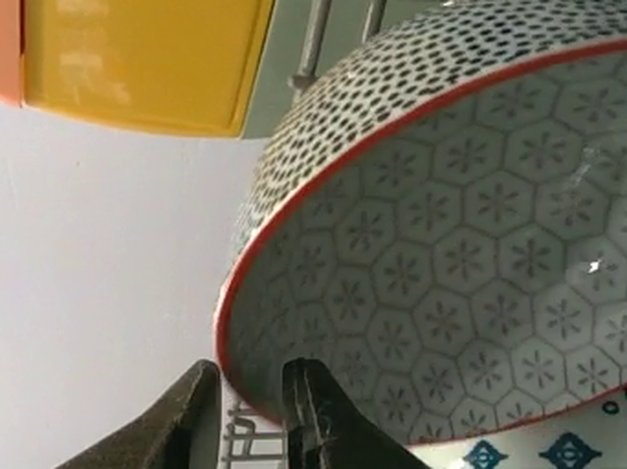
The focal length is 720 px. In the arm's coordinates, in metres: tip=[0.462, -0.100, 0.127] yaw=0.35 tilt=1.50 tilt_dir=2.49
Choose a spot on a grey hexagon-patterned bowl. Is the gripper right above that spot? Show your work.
Grey hexagon-patterned bowl: pixel (539, 187)
Where the gripper would land: (263, 371)
Gap right in the picture ≈ 0.004 m
Gap up in the picture ≈ 0.041 m
Picture right, in the arm's axes = (cos(yaw), sin(yaw)) = (cos(0.35), sin(0.35)) = (0.939, 0.343)
Picture up, in the arm's axes = (-sin(yaw), cos(yaw)) = (-0.343, 0.939)
Move = gap right · picture right + gap up · picture up = 0.004 · (0.939, 0.343) + 0.041 · (-0.343, 0.939) = (-0.010, 0.040) m
Target = tip + move = (0.462, -0.100) + (-0.010, 0.040) = (0.452, -0.060) m
Length of the move = √((-0.010)² + 0.040²) = 0.041 m
Lined up (within 0.02 m)? 0.041 ≥ 0.02, so no
